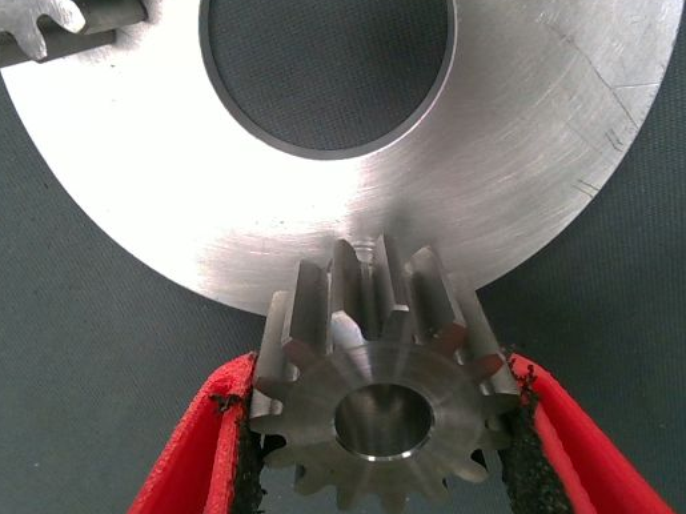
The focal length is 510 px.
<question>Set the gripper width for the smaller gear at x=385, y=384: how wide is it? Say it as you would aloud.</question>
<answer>Forty millimetres</answer>
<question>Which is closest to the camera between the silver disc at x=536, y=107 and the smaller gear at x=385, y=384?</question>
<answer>The smaller gear</answer>
